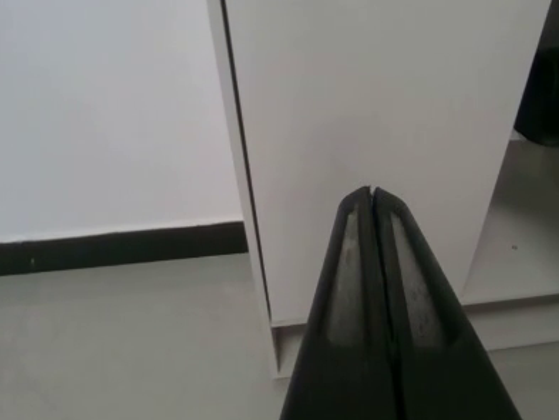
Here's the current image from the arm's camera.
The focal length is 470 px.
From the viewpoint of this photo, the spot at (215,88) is 0.647 m away.
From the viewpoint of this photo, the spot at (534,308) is 0.673 m away.
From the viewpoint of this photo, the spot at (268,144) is 0.374 m away.
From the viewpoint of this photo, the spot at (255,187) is 0.399 m away.
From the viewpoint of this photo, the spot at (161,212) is 0.776 m away.
